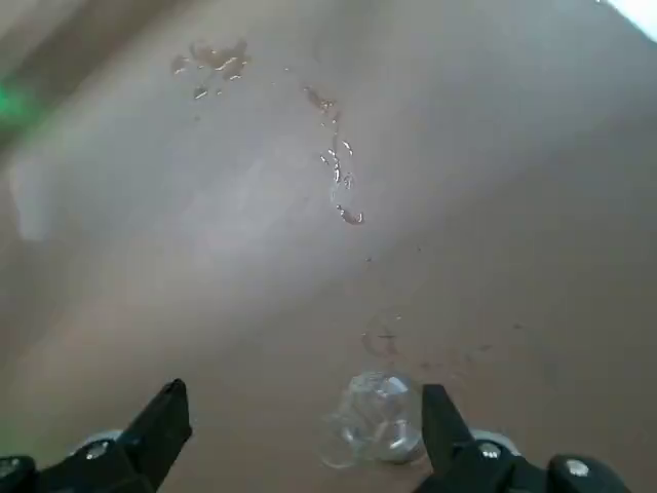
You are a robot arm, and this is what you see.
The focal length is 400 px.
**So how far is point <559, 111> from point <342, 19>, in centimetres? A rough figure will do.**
Approximately 31 centimetres.

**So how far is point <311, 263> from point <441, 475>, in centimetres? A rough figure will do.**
Approximately 39 centimetres.

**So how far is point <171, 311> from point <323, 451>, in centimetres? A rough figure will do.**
Approximately 27 centimetres.

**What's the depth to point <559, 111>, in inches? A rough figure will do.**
That's 16 inches.

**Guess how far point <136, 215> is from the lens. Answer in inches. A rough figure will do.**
Looks like 23 inches.

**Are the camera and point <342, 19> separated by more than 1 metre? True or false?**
false

